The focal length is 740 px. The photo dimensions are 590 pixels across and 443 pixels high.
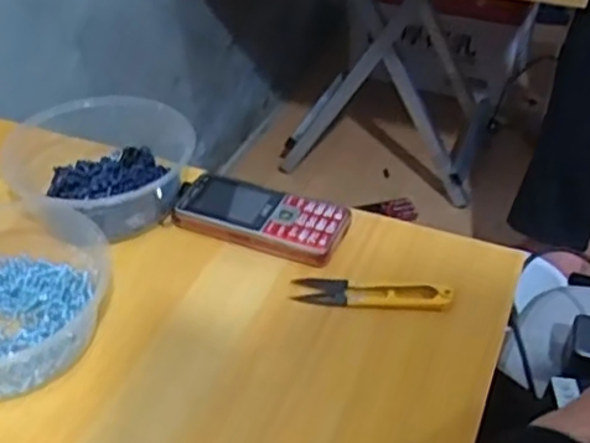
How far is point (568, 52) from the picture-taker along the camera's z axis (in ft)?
3.230

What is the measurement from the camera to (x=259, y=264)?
0.538m

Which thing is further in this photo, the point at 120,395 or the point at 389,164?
the point at 389,164

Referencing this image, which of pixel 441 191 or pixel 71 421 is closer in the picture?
pixel 71 421

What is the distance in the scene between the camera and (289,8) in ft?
4.808

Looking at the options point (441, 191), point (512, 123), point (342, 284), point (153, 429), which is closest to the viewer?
point (153, 429)

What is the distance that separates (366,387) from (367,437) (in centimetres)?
3.5

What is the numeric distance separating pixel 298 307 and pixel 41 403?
0.175 m

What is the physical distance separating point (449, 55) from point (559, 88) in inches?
25.37

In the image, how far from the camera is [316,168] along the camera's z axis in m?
1.507

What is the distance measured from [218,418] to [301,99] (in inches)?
55.99

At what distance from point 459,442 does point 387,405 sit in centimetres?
4.6

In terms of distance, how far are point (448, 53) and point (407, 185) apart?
38.0 centimetres

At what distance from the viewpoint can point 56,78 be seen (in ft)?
3.018

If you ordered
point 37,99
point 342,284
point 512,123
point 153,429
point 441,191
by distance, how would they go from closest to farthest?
1. point 153,429
2. point 342,284
3. point 37,99
4. point 441,191
5. point 512,123

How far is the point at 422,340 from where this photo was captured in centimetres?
47.3

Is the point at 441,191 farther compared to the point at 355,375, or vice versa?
the point at 441,191

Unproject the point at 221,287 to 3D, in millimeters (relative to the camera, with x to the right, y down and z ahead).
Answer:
(-53, 47, 521)

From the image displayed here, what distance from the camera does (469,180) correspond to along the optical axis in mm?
1411

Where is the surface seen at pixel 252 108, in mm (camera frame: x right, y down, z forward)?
(-90, -235, 1525)

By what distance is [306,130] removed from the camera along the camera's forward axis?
1479 millimetres

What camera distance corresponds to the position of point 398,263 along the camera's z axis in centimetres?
54.7

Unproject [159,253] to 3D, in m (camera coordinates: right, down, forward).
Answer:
(-0.101, 0.024, 0.542)
